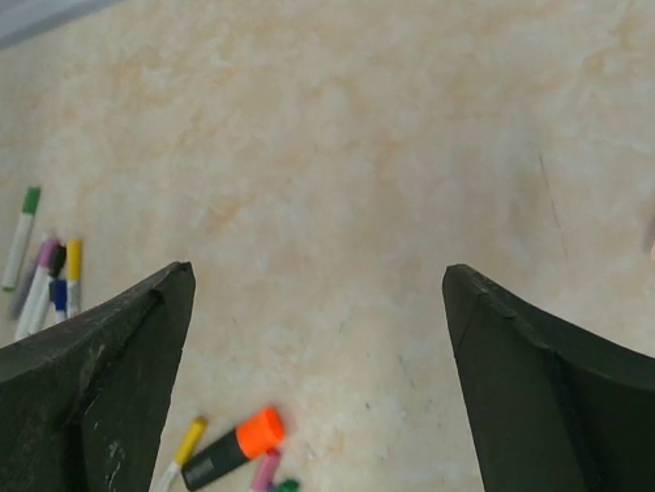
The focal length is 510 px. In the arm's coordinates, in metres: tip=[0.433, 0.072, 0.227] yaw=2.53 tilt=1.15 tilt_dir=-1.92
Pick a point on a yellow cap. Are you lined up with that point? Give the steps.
Yellow cap: at (197, 427)
Going straight down, the gripper lands at: (484, 291)
Error right in the image ≈ -0.238 m
Error up in the image ≈ -0.108 m
Image right, in the arm's axes = (cos(yaw), sin(yaw)) = (cos(2.53), sin(2.53)) = (-0.819, 0.574)
Image up, in the arm's axes = (-sin(yaw), cos(yaw)) = (-0.574, -0.819)
Move = error right * image right + error up * image up = -0.238 * (-0.819, 0.574) + (-0.108) * (-0.574, -0.819) = (0.257, -0.048) m
Target = tip + move = (0.433, 0.072) + (0.257, -0.048) = (0.690, 0.024) m
Distance to move = sqrt(0.257^2 + (-0.048)^2) = 0.261 m
Lined up (within 0.02 m)? 0.261 >= 0.02, so no
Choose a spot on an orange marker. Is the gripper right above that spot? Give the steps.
Orange marker: at (258, 433)
Going straight down, the gripper lands at: (484, 291)
Error right in the image ≈ -0.168 m
Error up in the image ≈ -0.103 m
Image right, in the arm's axes = (cos(yaw), sin(yaw)) = (cos(2.53), sin(2.53)) = (-0.819, 0.574)
Image up, in the arm's axes = (-sin(yaw), cos(yaw)) = (-0.574, -0.819)
Move = error right * image right + error up * image up = -0.168 * (-0.819, 0.574) + (-0.103) * (-0.574, -0.819) = (0.197, -0.012) m
Target = tip + move = (0.433, 0.072) + (0.197, -0.012) = (0.630, 0.060) m
Distance to move = sqrt(0.197^2 + (-0.012)^2) = 0.197 m
Lined up (within 0.02 m)? 0.197 >= 0.02, so no
